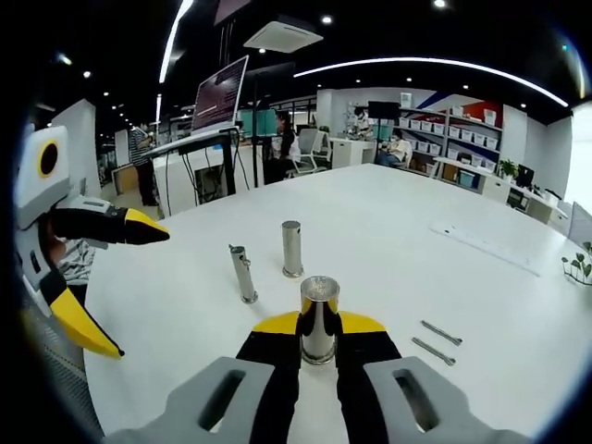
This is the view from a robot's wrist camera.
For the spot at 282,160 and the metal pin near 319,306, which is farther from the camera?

The spot at 282,160.

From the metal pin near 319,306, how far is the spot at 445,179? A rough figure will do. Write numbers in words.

Sixteen feet.

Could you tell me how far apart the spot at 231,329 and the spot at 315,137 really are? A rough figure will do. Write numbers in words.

Nine feet.

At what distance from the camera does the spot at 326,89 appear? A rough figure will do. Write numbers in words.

Sixteen feet.

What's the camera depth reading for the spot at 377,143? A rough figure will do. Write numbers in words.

Eleven feet.

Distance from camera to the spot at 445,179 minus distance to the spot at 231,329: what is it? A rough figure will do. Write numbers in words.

Eleven feet.

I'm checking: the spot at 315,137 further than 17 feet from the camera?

No.

